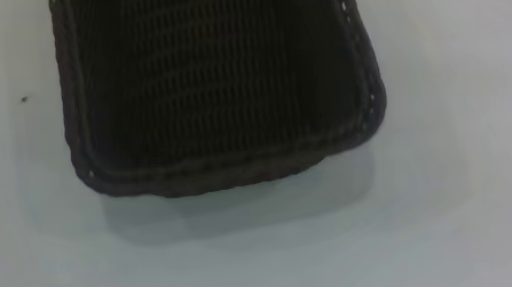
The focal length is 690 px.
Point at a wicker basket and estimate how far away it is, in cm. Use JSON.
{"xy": [212, 55], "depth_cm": 55.6}
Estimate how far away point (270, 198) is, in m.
0.51
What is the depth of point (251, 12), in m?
0.57
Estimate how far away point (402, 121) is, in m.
0.52
